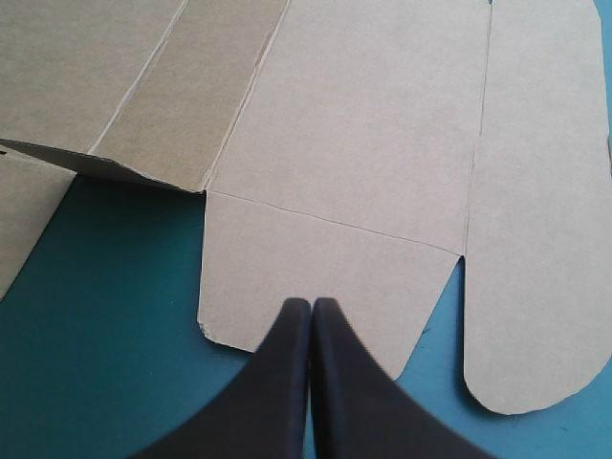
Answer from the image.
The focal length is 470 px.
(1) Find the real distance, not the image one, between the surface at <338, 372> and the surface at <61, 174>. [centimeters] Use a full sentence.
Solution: Going straight from the surface at <338, 372> to the surface at <61, 174> covers 31.9cm.
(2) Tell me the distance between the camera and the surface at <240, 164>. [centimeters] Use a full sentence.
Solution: The distance between the camera and the surface at <240, 164> comes out to 33.7cm.
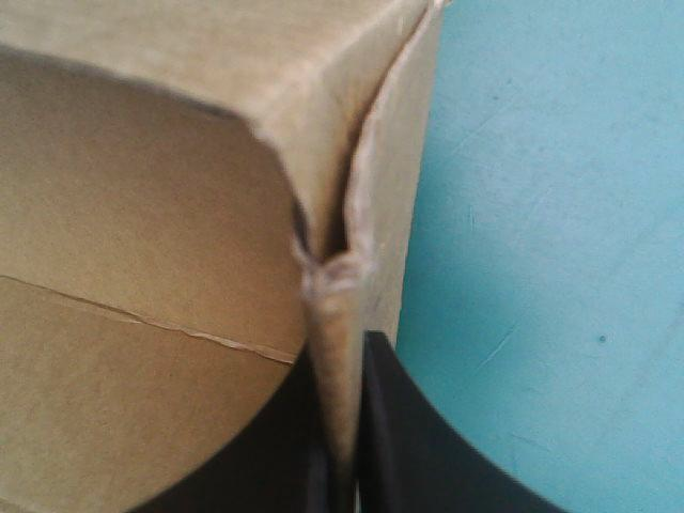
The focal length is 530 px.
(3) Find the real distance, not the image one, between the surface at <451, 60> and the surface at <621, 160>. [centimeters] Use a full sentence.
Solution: Going straight from the surface at <451, 60> to the surface at <621, 160> covers 8.7cm.
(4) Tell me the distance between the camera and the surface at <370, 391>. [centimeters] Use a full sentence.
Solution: The distance between the camera and the surface at <370, 391> comes out to 9.2cm.
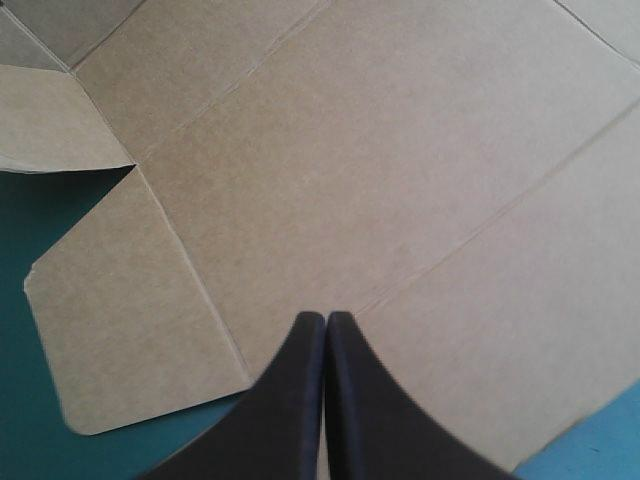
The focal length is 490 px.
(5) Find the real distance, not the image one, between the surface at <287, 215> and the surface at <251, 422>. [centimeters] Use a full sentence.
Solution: Going straight from the surface at <287, 215> to the surface at <251, 422> covers 25.0cm.
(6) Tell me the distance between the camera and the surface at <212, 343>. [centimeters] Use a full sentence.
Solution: The distance between the camera and the surface at <212, 343> comes out to 29.9cm.
